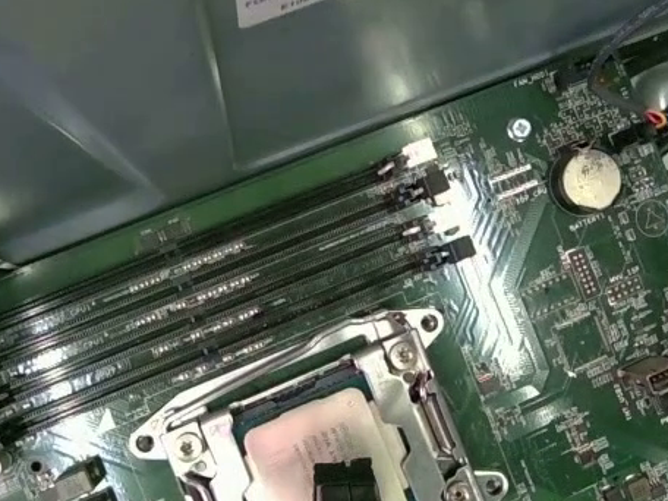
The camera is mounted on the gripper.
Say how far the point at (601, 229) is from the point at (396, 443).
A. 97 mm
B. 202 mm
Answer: A.
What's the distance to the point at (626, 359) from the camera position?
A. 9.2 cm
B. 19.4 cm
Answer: B.
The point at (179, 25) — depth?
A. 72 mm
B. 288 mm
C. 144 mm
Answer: A.
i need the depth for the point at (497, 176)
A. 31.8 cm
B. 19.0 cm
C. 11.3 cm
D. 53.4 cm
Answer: B.
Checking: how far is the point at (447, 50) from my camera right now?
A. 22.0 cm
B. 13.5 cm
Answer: B.
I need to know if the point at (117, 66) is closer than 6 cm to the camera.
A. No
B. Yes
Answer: A.
